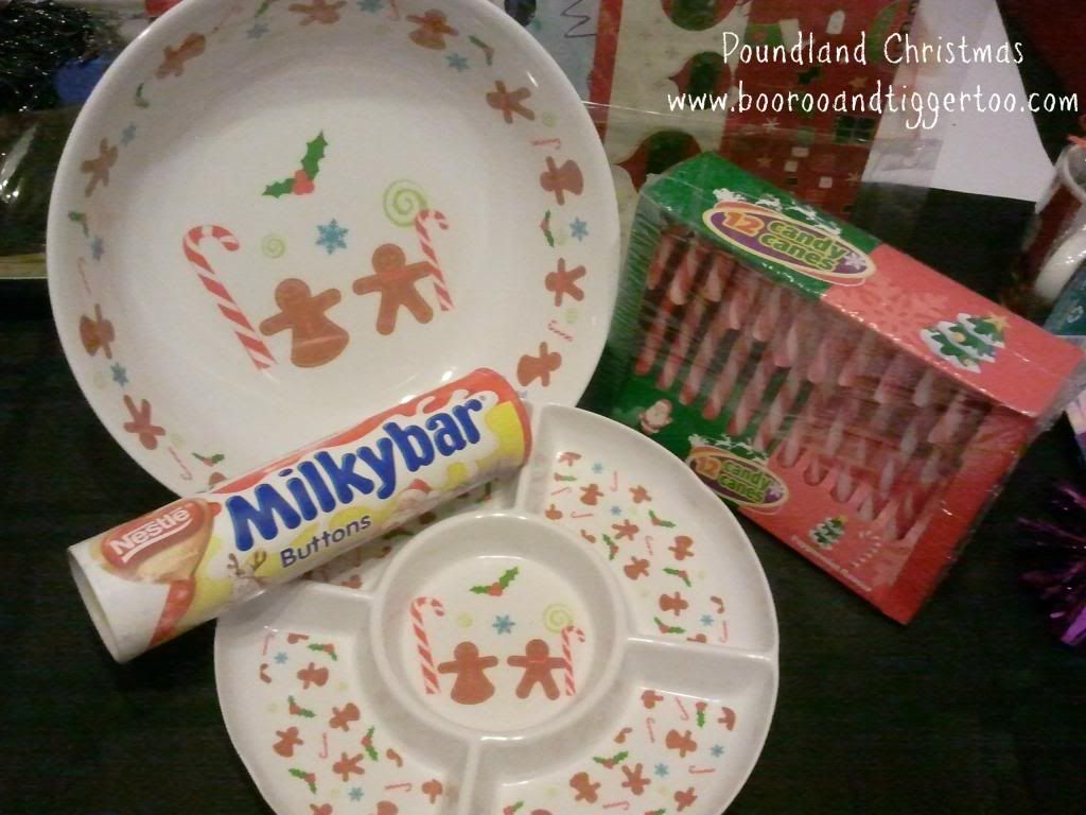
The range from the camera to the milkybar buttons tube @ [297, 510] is 62.3 centimeters.
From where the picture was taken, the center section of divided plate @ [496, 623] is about 66.2 centimeters away.
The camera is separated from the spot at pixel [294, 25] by 63.4 centimeters.
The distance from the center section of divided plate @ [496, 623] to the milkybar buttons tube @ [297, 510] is 10.5 centimeters.
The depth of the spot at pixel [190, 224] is 64.7 centimeters.
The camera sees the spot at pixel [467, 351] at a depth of 70.5 centimeters.
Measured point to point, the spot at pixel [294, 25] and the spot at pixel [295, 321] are 13.0 centimeters apart.
